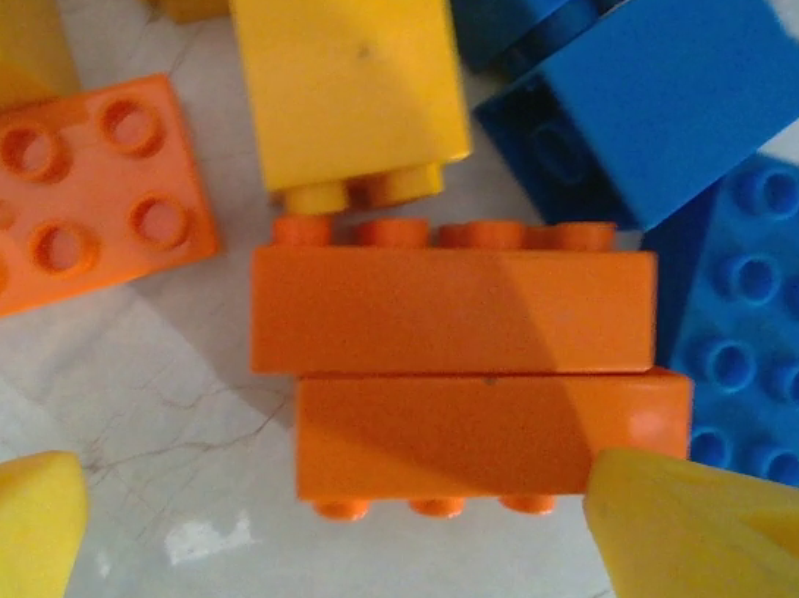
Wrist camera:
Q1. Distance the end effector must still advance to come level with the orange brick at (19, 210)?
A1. 18 millimeters.

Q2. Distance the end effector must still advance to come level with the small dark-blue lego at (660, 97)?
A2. 24 millimeters.

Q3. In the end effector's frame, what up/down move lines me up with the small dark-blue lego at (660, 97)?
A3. Up by 57 millimeters.

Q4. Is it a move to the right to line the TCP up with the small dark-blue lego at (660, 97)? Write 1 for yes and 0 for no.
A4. 1

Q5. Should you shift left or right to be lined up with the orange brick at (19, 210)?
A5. Left.

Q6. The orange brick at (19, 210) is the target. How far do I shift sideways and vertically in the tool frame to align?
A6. Left by 51 millimeters / up by 40 millimeters.

